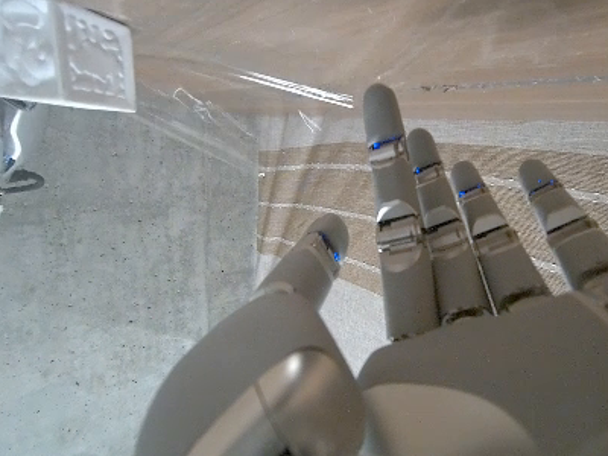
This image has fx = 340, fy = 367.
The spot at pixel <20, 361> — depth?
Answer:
1003mm.
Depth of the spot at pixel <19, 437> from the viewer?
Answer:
1031mm.
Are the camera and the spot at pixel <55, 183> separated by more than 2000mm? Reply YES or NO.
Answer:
NO.
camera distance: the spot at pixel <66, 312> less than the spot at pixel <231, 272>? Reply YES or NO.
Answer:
YES.
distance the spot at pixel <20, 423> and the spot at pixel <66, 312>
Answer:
291mm.
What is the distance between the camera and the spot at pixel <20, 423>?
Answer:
1027mm.
